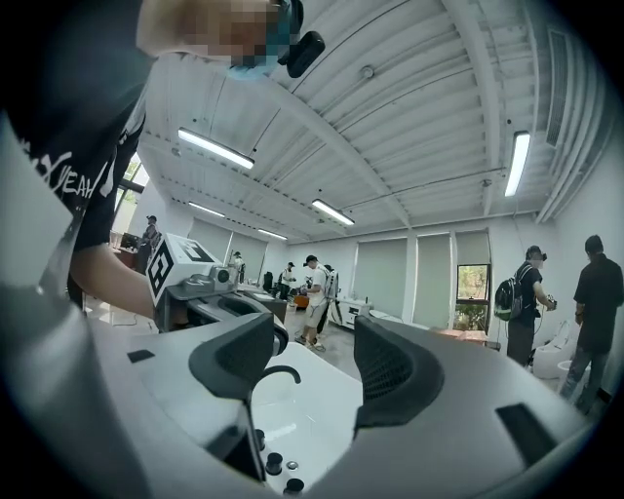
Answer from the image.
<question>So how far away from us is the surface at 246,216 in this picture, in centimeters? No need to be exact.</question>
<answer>475 centimeters.</answer>
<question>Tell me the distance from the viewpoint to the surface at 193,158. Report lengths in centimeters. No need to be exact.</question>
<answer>The depth is 217 centimeters.</answer>
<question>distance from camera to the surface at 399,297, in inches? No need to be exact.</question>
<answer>It's roughly 129 inches from the lens.</answer>
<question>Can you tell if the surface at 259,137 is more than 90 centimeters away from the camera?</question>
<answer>yes</answer>
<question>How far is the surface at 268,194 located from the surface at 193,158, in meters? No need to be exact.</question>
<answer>Best guess: 1.78 meters.</answer>
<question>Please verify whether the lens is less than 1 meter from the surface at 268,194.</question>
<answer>no</answer>
